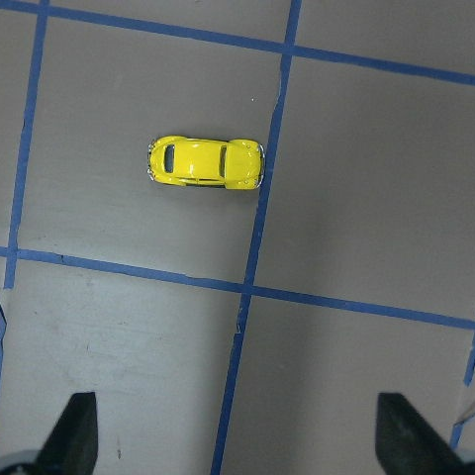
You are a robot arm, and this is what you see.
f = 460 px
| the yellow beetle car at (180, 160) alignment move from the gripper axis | left by 3.0 cm, up by 9.9 cm |
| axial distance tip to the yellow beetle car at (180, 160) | 27.6 cm |
